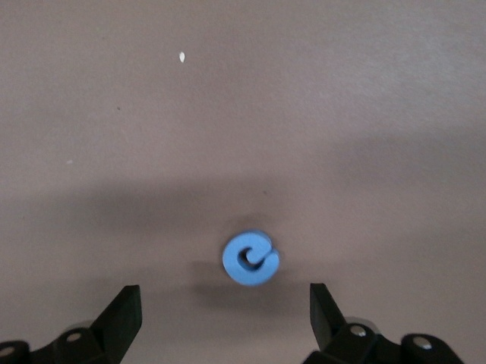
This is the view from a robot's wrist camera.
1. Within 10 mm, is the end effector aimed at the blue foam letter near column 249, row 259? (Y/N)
N
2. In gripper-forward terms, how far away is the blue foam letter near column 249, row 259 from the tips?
That'd be 0.3 in.
